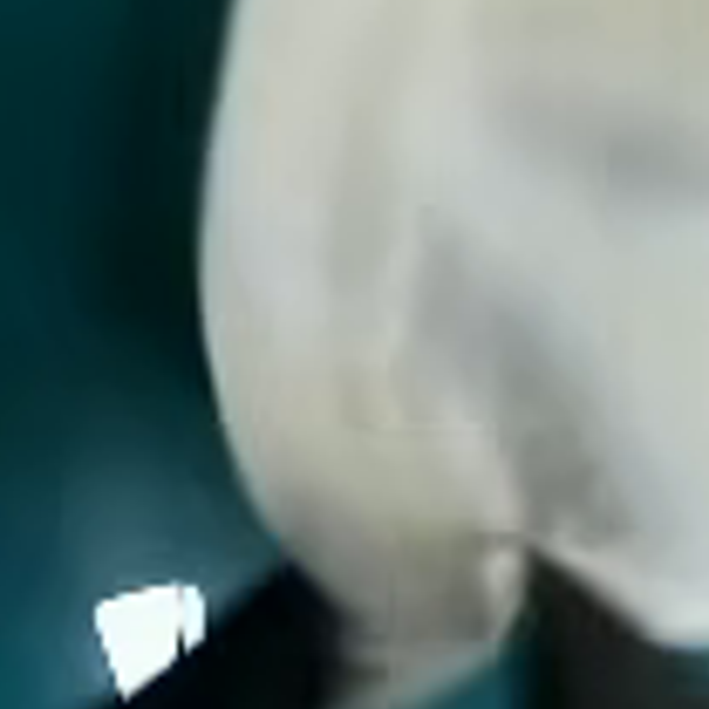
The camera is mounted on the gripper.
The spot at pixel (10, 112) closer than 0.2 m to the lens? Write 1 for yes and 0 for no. 1
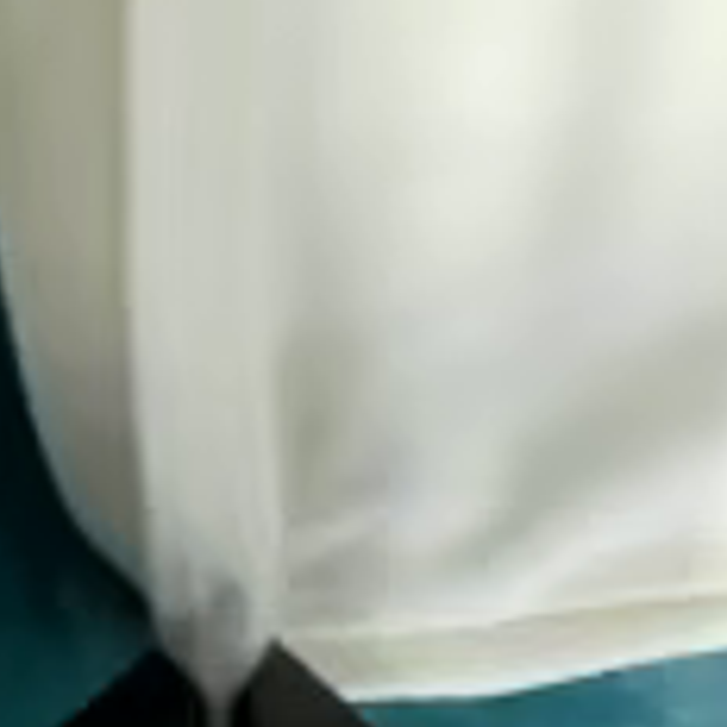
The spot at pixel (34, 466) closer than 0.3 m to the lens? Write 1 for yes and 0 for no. 1
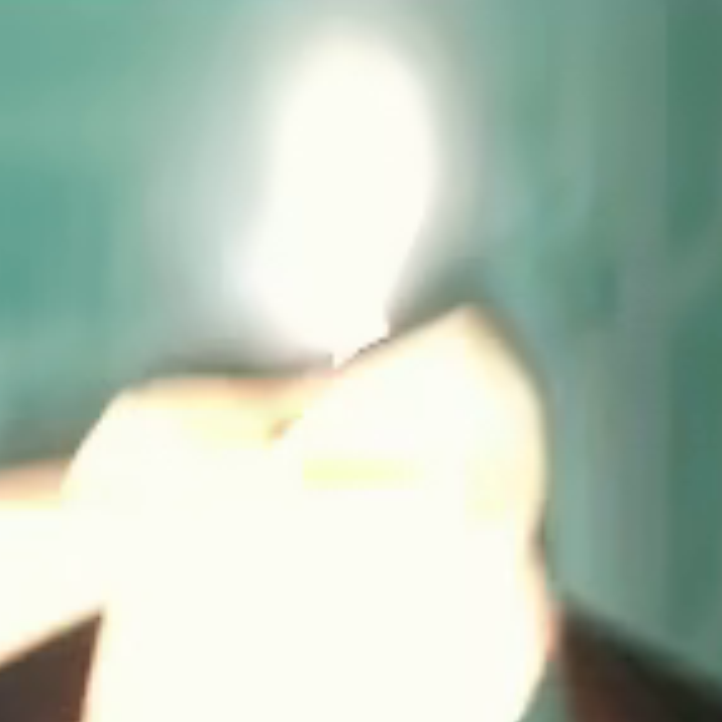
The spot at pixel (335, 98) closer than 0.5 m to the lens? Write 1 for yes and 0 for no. 1
